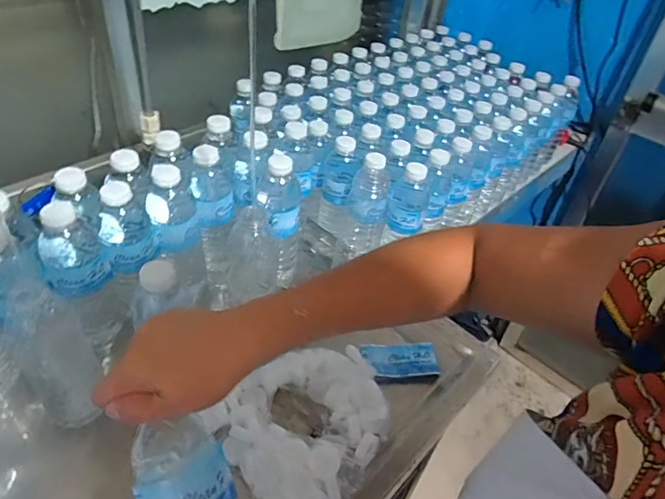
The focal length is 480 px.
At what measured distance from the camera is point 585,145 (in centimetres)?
127.0

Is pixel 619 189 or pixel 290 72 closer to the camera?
pixel 290 72

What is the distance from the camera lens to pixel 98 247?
1.781 ft

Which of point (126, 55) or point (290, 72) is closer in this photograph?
point (126, 55)

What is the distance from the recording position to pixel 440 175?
0.76 meters

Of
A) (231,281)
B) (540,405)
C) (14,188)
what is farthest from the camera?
(540,405)

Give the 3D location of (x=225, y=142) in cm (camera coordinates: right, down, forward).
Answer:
(-15.0, -15.2, 67.1)

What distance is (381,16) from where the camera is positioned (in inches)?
48.47

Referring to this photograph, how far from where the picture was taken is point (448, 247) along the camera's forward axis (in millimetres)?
400

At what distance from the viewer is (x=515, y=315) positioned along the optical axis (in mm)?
387

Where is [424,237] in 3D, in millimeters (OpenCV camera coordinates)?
(80, -11, 412)

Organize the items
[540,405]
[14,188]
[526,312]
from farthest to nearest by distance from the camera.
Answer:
[540,405]
[14,188]
[526,312]

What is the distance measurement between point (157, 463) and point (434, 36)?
43.63 inches

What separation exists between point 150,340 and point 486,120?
760mm

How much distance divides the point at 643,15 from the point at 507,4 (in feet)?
1.04

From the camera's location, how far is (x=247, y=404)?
556mm

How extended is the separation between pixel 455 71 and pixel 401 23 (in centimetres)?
22.5

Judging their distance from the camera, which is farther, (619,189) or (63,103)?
(619,189)

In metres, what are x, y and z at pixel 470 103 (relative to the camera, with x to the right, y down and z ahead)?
(0.267, -0.283, 0.911)

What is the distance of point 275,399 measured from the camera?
1.942ft

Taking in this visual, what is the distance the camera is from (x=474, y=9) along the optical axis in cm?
122.8

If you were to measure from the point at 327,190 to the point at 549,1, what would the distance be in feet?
2.83

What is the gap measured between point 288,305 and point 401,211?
0.39m
